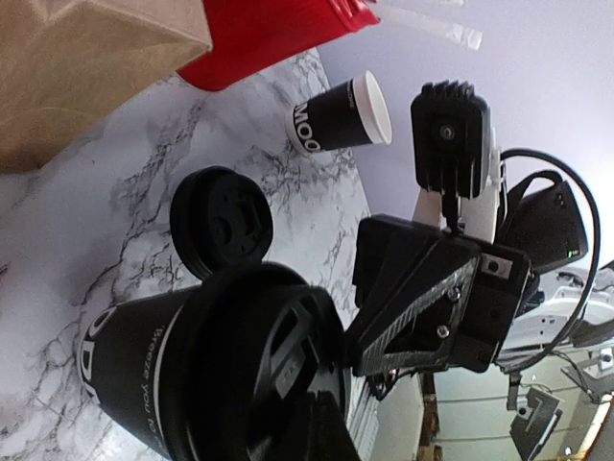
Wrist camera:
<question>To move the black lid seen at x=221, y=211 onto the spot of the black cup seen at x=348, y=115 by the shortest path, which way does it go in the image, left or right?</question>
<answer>right</answer>
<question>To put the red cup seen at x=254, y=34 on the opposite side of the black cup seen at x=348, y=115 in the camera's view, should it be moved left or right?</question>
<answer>right</answer>
